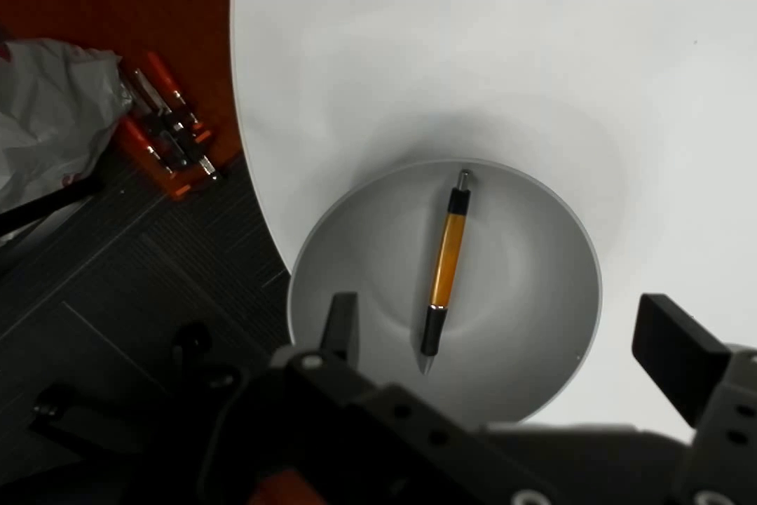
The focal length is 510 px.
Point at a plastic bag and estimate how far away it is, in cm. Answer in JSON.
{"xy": [37, 127], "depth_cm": 77.5}
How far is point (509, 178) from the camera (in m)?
0.274
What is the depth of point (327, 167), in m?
0.311
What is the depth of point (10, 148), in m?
0.761
